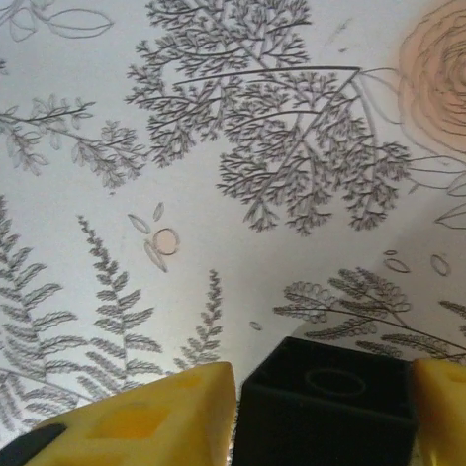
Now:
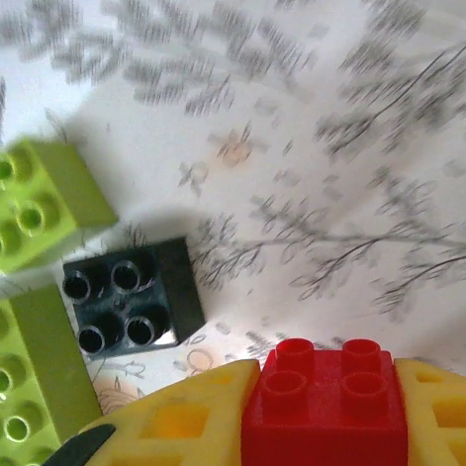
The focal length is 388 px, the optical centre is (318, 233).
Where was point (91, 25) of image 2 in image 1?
[421, 321]
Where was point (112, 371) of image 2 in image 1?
out of view
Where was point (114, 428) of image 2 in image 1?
on the gripper
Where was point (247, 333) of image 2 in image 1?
out of view
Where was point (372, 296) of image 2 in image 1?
out of view
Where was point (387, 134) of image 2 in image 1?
out of view
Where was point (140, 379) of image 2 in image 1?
out of view
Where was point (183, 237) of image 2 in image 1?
out of view
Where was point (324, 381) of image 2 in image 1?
moved
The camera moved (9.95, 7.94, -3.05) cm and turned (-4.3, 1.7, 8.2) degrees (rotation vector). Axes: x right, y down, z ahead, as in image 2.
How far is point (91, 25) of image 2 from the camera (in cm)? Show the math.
Same point in image 1: (421, 321)
Lens distortion: small
Corrected for the turn = (421, 321) rotated by (4.3, -1.7, -8.2) degrees = (417, 276)
Disparity in x = 417 - 91 = 326 px
Pixels from centre = 417 - 318 = 99 px
Depth = (focal length * move right - pixels from centre * move ahead) / disparity = (388 * 9.95 - 99 * (-3.05)) / 326 = (3860.6 - (-301.95)) / 326 = 4162.55 / 326 = 12.8 cm
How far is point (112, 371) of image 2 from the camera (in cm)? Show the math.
Same point in image 1: out of view, so can't triangulate
Depth by eye ~ 13.8 cm
